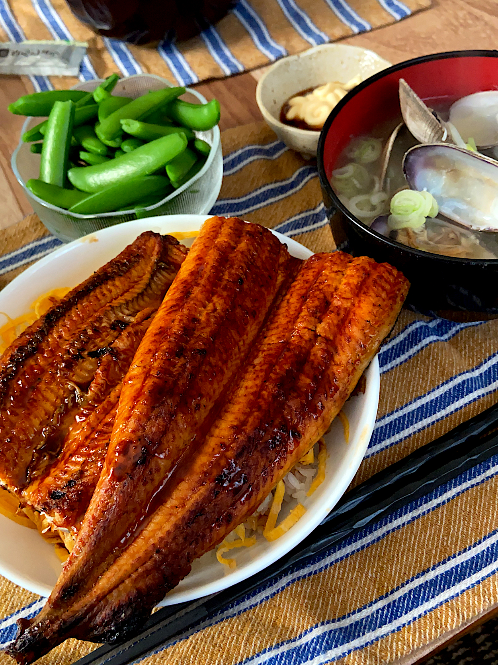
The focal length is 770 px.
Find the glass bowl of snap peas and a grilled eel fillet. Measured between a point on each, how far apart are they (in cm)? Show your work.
Glass bowl of snap peas: pixel (115, 156), depth ≈ 43.9 cm
Grilled eel fillet: pixel (176, 384), depth ≈ 30.1 cm
Gap in the image plane ≈ 13.1 cm
Depth gap = 43.9 - 30.1 = 13.8 cm
Distance = sqrt(gap in the image plane^2 + depth gap^2) = sqrt(13.1^2 + 13.8^2) = 19.0 cm
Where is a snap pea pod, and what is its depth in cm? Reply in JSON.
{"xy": [129, 164], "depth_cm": 41.6}
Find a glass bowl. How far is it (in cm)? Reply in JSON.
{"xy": [168, 205], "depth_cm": 41.9}
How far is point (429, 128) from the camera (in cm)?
38.7
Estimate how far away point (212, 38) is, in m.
0.568
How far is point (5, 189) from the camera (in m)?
0.485
